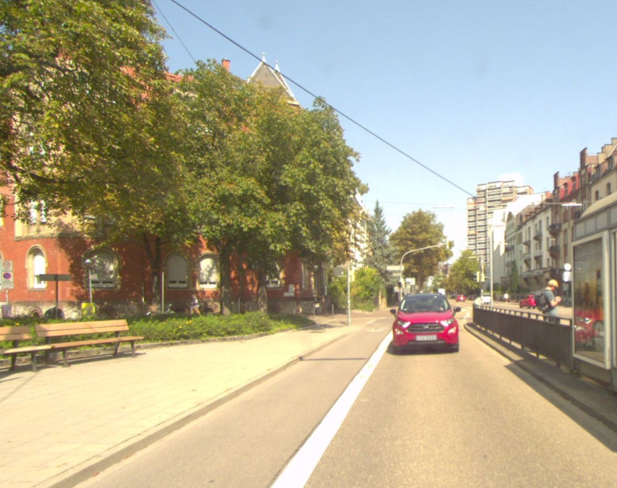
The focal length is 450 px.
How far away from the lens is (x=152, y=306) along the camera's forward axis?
3305cm

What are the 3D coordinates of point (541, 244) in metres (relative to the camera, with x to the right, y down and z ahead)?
(40.92, -0.31, 71.97)

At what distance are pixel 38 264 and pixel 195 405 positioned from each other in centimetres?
2876

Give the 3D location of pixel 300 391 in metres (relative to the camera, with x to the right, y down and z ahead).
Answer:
(-0.11, 2.64, 7.99)

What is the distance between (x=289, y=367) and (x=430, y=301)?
4.90 m

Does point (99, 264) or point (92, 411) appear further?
point (99, 264)

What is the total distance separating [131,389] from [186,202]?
8.76m

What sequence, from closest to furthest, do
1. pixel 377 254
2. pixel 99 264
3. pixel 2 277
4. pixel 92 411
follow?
pixel 92 411, pixel 2 277, pixel 99 264, pixel 377 254

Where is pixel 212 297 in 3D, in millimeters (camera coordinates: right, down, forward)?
(-6521, 4016, 34856)

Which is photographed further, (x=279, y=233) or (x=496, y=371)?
(x=279, y=233)

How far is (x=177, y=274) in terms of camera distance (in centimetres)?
3433

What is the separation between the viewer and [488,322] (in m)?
14.9

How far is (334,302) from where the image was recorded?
3810 cm

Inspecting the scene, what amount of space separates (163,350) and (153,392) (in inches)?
196

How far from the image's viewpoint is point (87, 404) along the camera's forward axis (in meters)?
7.38

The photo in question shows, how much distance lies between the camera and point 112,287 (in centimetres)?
3208

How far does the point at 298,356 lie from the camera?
482 inches

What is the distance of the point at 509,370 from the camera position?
8595 mm

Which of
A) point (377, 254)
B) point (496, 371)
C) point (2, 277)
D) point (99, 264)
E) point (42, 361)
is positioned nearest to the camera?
point (496, 371)

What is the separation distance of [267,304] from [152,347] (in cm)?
1972

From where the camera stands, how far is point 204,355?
40.7ft

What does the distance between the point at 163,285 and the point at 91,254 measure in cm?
595

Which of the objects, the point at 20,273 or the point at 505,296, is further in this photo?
the point at 505,296
